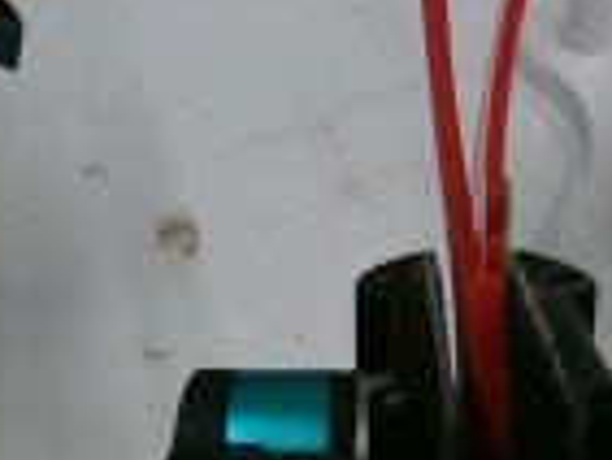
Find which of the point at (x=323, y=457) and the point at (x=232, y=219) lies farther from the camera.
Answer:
the point at (x=232, y=219)
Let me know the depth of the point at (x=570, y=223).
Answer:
around 0.353 meters
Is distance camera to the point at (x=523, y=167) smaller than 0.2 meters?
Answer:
no
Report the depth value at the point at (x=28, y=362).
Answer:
around 0.352 meters
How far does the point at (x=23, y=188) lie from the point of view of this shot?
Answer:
around 0.407 meters
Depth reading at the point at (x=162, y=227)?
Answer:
around 0.387 meters
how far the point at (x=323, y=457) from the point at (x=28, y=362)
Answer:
around 0.300 meters
